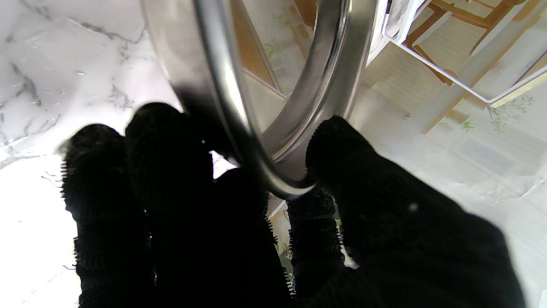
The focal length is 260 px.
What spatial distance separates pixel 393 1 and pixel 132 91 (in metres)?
0.346

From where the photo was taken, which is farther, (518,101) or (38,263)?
(518,101)

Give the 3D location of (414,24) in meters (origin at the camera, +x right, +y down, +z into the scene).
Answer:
(0.378, -0.347, 0.723)

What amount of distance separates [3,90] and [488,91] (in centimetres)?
79.2

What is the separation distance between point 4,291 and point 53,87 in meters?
0.163

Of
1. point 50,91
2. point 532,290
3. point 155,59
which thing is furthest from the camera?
point 532,290

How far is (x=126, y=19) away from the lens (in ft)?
0.365

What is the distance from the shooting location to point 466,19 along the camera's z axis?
2.243ft

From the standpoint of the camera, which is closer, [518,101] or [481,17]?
[518,101]

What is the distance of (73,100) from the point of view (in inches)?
4.60

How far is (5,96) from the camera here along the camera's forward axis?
0.095 metres

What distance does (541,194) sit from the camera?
1.687 feet

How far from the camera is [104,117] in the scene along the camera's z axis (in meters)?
0.136

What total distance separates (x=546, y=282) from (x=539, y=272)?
0.75 inches

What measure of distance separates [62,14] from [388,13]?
1.241 ft

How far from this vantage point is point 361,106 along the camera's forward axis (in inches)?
27.69

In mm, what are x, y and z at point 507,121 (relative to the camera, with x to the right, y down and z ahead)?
(494, -68, 572)

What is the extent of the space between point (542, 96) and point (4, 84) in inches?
31.61

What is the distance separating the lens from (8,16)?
0.082 meters

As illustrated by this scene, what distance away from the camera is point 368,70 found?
72.6 centimetres

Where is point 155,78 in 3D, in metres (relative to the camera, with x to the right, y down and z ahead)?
(-0.067, -0.043, 0.145)

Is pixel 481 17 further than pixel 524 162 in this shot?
Yes

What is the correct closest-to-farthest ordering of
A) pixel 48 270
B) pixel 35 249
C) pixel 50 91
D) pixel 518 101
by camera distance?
pixel 50 91 → pixel 35 249 → pixel 48 270 → pixel 518 101
